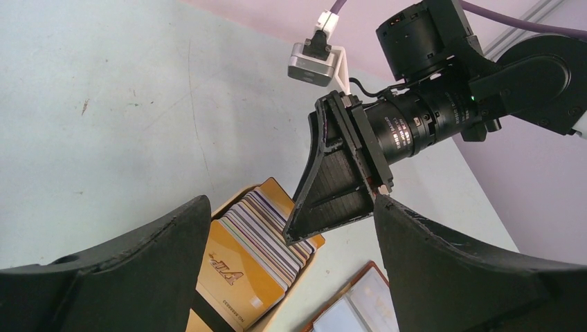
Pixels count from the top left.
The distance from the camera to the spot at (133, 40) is 390 mm.
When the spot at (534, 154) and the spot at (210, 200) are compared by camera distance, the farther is the spot at (534, 154).
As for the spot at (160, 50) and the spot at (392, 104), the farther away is the spot at (160, 50).
